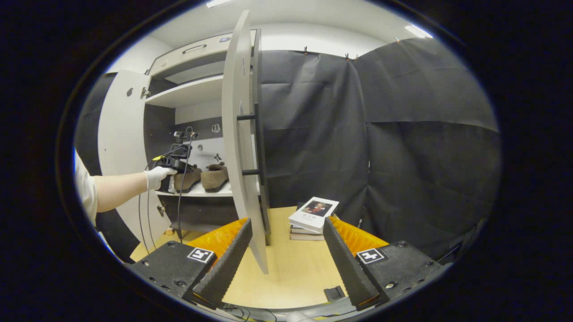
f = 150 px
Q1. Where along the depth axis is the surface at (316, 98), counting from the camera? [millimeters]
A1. It's about 928 millimeters away.

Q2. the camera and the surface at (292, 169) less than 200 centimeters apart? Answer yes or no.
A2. yes

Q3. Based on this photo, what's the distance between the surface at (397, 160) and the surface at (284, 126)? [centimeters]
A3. Approximately 82 centimeters.

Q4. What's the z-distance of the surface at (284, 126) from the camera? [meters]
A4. Roughly 0.94 meters from the viewpoint.

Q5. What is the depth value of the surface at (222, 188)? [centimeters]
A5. Roughly 51 centimeters.

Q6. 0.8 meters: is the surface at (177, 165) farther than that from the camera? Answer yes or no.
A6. no

